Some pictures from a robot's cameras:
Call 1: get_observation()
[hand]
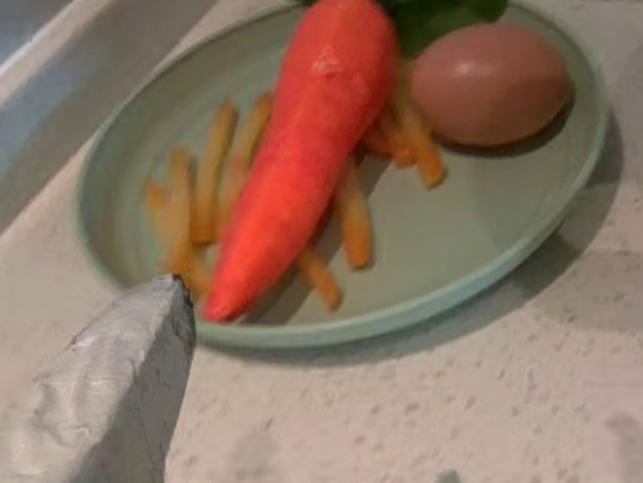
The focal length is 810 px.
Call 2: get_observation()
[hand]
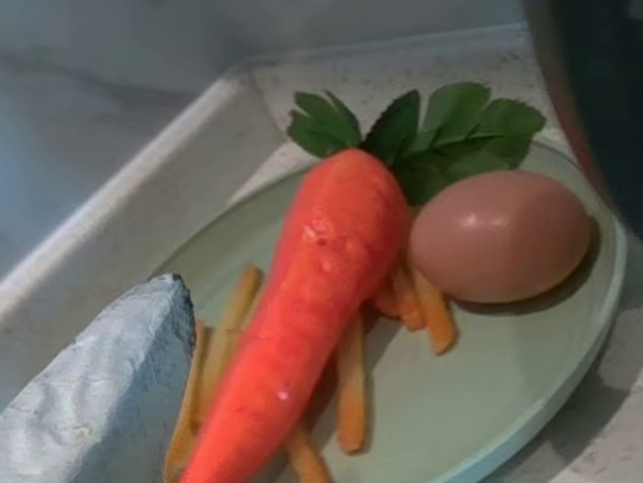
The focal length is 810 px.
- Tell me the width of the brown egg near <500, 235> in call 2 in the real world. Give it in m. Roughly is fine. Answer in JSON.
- {"answer_m": 0.05}
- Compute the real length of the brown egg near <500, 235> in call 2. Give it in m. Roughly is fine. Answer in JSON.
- {"answer_m": 0.06}
